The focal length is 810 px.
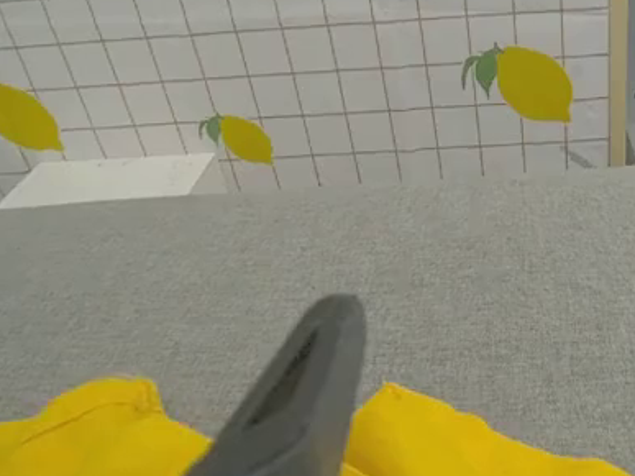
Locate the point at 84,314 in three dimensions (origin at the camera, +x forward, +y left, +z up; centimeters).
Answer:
(34.6, 8.9, -3.1)

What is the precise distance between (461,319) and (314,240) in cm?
9.5

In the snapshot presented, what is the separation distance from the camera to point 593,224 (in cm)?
33.5

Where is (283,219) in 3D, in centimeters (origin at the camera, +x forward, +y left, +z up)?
(39.1, 1.5, 0.8)

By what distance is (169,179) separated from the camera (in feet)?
3.086

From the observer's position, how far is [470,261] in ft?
1.075

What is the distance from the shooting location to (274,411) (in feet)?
0.292

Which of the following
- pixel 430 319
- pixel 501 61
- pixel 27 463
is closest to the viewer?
pixel 27 463

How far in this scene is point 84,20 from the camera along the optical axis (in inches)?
36.37

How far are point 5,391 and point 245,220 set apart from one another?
13.0 centimetres

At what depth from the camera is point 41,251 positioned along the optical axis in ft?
1.334

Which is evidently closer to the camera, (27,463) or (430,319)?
(27,463)

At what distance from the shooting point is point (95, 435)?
254 mm

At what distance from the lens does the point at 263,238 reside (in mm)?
375

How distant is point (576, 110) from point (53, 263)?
62.4 cm

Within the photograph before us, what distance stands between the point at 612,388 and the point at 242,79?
0.730 m

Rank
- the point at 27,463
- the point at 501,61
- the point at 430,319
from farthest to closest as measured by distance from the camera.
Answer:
the point at 501,61 > the point at 430,319 > the point at 27,463

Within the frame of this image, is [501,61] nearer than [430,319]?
No

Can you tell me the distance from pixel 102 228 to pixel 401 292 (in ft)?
0.549

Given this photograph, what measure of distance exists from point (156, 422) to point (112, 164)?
0.793 metres

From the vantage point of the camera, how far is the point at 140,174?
0.976 metres

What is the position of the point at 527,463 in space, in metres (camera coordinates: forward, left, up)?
(0.215, -0.057, -0.062)
